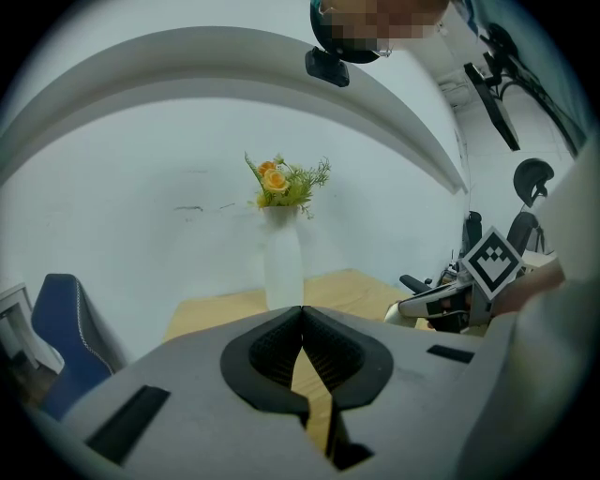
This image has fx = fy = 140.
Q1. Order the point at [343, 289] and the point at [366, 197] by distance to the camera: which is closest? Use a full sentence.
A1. When the point at [343, 289] and the point at [366, 197] are compared by distance to the camera, the closer is the point at [343, 289].

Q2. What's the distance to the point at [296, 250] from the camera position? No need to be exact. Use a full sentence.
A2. The distance between the lens and the point at [296, 250] is 31 cm.

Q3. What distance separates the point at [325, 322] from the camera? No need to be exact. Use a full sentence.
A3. The point at [325, 322] lies at roughly 8 cm from the camera.

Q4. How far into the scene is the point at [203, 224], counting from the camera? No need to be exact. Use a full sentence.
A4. Relative to the camera, the point at [203, 224] sits at a depth of 35 cm.

